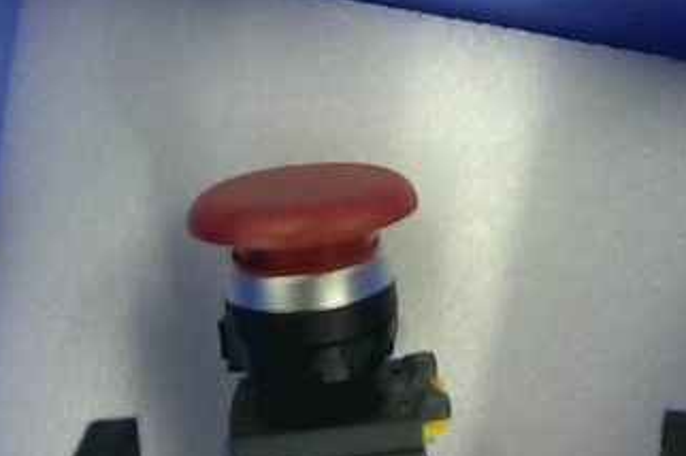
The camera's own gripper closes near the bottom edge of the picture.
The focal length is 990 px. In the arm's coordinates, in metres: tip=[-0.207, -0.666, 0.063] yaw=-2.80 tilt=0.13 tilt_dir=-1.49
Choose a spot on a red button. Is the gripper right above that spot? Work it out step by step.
Red button: pixel (292, 220)
Spot straight below the gripper: (396, 450)
Gap right in the image ~ -0.016 m
Gap up in the image ~ 0.039 m
Image right, in the arm's axes = (cos(yaw), sin(yaw)) = (cos(-2.80), sin(-2.80)) = (-0.942, -0.335)
Image up, in the arm's axes = (-sin(yaw), cos(yaw)) = (0.335, -0.942)
Move = gap right * image right + gap up * image up = -0.016 * (-0.942, -0.335) + 0.039 * (0.335, -0.942) = (0.028, -0.031) m
New position = tip + move = (-0.207, -0.666) + (0.028, -0.031) = (-0.179, -0.697) m
Length of the move = sqrt(0.028**2 + (-0.031)**2) = 0.042 m
Lined up (within 0.02 m)? 0.042 >= 0.02, so no
